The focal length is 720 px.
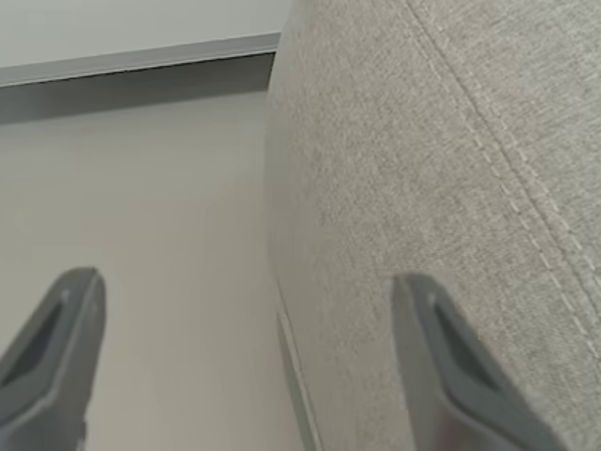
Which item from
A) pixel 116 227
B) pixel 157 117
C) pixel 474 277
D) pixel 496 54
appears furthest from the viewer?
pixel 157 117

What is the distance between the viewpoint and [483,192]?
214mm

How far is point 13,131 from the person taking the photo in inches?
27.57

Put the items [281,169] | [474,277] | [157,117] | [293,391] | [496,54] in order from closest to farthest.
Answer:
[474,277] → [496,54] → [281,169] → [293,391] → [157,117]

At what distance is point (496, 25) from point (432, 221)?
69mm

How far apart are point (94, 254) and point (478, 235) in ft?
1.47

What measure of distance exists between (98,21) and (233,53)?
0.13 m

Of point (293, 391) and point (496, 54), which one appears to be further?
point (293, 391)

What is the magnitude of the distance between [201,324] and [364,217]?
12.84 inches

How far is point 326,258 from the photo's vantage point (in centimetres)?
28.7

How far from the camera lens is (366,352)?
25.2cm

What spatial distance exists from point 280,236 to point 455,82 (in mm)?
163

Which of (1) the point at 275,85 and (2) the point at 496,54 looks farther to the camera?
(1) the point at 275,85

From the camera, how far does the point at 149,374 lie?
1.728 ft

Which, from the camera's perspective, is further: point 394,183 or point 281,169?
point 281,169

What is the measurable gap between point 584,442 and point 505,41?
125 mm

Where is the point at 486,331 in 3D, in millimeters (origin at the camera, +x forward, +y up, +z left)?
(199, -29, -49)

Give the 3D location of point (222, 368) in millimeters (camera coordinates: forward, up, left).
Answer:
(533, -107, 58)

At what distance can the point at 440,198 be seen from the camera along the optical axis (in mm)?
225

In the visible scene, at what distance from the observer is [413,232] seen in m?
0.23

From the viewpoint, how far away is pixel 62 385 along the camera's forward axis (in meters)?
0.08

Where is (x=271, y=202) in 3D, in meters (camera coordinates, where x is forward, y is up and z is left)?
(0.388, 0.012, 0.016)

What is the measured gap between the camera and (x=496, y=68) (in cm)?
23.1
